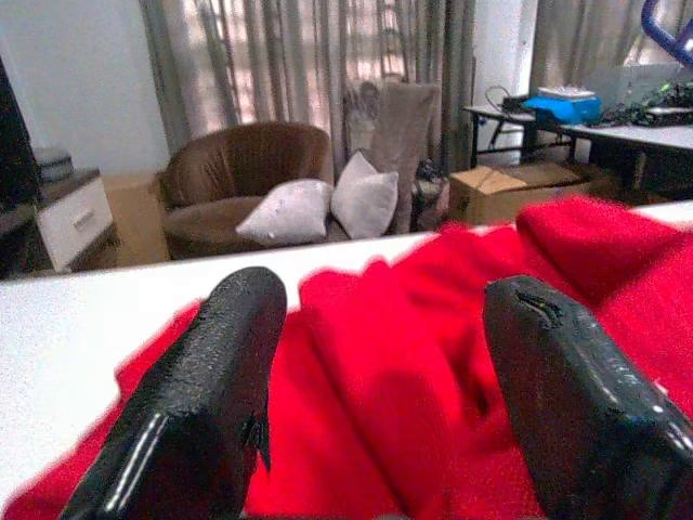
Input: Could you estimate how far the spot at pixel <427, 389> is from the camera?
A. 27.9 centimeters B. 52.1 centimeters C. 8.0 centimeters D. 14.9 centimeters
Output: D.
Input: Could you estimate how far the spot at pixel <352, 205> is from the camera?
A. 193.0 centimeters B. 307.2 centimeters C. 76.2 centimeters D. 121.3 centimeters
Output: D.
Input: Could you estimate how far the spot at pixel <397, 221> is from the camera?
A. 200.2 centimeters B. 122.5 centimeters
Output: B.
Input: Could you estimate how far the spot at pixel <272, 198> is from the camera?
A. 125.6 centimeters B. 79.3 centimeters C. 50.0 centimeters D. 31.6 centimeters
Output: A.
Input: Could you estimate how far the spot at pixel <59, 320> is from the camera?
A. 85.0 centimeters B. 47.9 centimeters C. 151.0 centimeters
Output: B.
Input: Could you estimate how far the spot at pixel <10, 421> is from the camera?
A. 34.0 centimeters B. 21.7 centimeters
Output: A.
